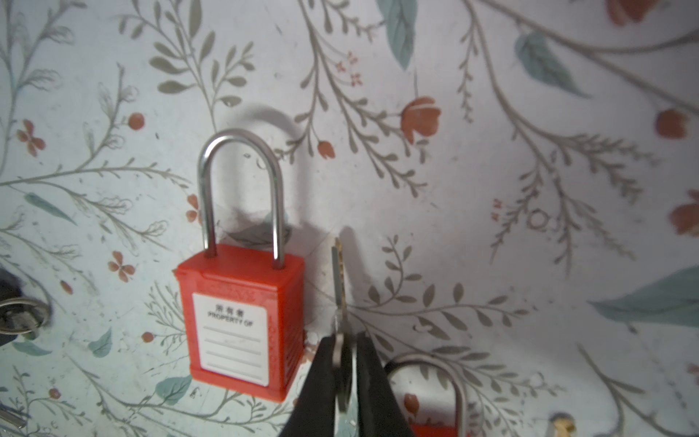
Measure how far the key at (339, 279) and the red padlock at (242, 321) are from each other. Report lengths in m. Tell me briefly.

Straight line: 0.035 metres.

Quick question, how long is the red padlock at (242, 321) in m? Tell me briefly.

Somewhere around 0.087 metres.

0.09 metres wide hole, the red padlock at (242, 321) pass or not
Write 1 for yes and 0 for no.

1

